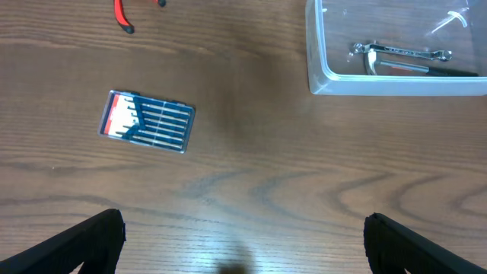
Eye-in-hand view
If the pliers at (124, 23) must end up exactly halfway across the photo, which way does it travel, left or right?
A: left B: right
B
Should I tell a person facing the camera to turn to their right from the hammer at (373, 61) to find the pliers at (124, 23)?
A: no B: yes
B
